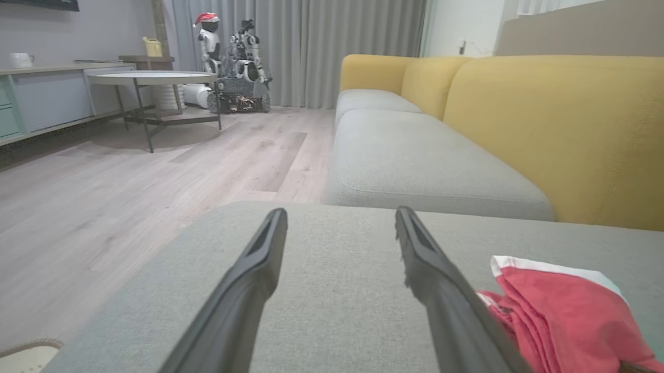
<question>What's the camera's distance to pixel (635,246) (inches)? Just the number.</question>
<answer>15.8</answer>
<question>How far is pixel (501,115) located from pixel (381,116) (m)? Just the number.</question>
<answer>0.513</answer>
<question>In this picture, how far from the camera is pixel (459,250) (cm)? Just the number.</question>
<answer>37.5</answer>
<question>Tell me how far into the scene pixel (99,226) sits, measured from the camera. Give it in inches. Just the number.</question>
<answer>41.2</answer>
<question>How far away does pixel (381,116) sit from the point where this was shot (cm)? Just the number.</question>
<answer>133.0</answer>
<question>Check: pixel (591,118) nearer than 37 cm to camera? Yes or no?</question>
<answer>no</answer>
